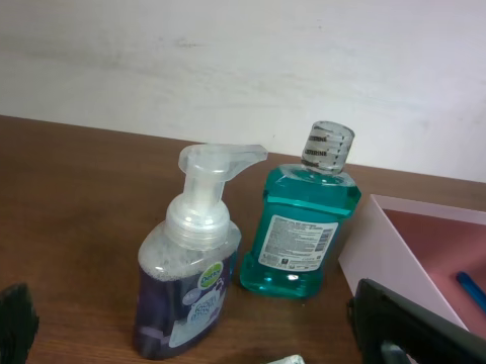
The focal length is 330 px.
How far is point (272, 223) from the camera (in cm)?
27.8
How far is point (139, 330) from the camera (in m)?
0.241
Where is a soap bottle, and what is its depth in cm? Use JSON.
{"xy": [189, 247], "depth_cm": 20.5}
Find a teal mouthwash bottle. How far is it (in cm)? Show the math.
Position in the image: (311, 195)
Edges: (263, 193), (339, 227)
Size in pixels = sqrt((339 - 263)**2 + (227 - 193)**2) = 83 px
True size ~ 7.1 cm
Distance = focal length * true size / size in pixels = 330 * 7.1 / 83 = 28.2 cm
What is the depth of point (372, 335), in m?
0.085
